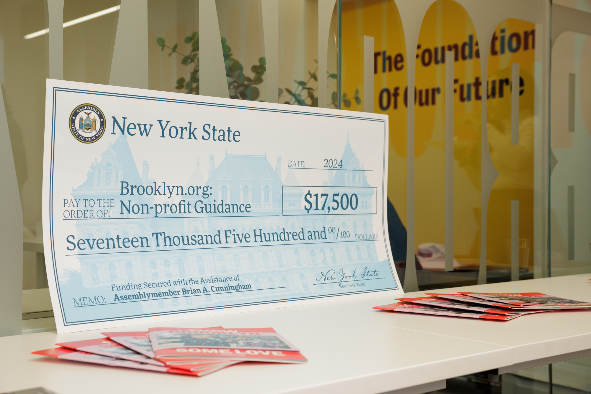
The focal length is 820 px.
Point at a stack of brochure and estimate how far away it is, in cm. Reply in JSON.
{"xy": [181, 350], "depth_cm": 156.1}
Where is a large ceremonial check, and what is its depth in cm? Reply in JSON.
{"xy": [208, 204], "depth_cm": 205.6}
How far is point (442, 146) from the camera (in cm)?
282.3
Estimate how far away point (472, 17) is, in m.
2.892
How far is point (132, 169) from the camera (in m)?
1.962
